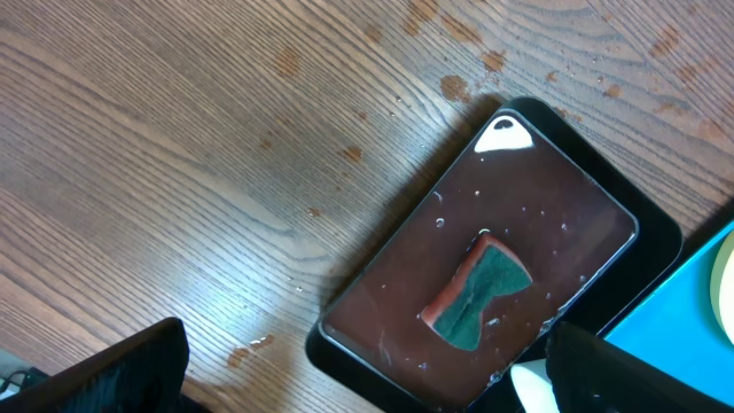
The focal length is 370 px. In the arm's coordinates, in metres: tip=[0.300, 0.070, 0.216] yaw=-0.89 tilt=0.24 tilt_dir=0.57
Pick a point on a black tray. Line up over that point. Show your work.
Black tray: pixel (642, 248)
Spot straight below the gripper: (360, 189)
Error right in the picture ≈ 0.238 m
Error up in the picture ≈ -0.046 m
Picture right, in the arm's axes = (cos(yaw), sin(yaw)) = (cos(-0.89), sin(-0.89)) = (0.629, -0.777)
Picture up, in the arm's axes = (-sin(yaw), cos(yaw)) = (0.777, 0.629)
Move = error right · picture right + error up · picture up = 0.238 · (0.629, -0.777) + (-0.046) · (0.777, 0.629) = (0.114, -0.214) m
Goal = tip + move = (0.300, 0.070) + (0.114, -0.214) = (0.414, -0.144) m
Distance to move = √(0.114² + (-0.214)²) = 0.242 m
Lined up to begin with (within 0.02 m)? 0.242 ≥ 0.02, so no
